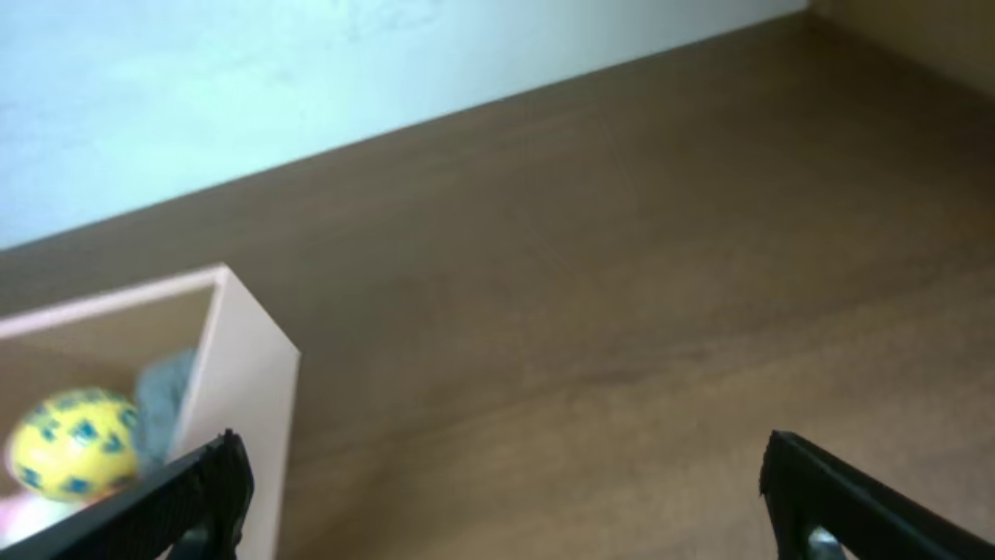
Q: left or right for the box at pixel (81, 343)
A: left
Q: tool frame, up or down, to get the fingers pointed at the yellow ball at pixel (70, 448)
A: down
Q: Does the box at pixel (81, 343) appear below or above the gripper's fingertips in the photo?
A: above
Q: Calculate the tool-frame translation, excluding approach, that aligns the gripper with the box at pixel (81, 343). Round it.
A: 30 centimeters to the left, then 12 centimeters down
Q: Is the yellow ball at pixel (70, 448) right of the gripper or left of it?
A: left
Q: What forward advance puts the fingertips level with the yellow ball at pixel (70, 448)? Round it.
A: roughly 15 centimeters
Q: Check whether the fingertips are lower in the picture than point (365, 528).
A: no
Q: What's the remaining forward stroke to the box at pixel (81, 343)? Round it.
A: roughly 24 centimeters
